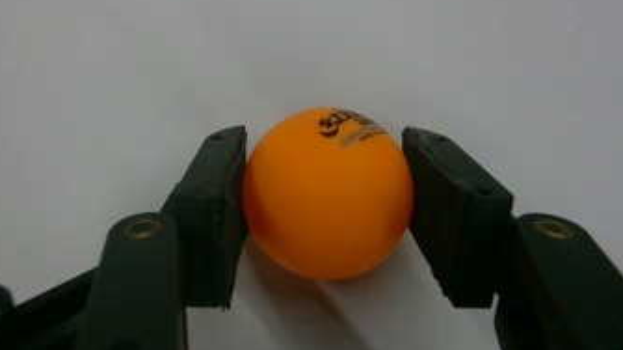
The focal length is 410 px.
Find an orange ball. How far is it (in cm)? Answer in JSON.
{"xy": [326, 179], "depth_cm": 6.4}
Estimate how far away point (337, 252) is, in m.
0.067
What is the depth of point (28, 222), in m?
0.108
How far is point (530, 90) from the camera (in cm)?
13.6
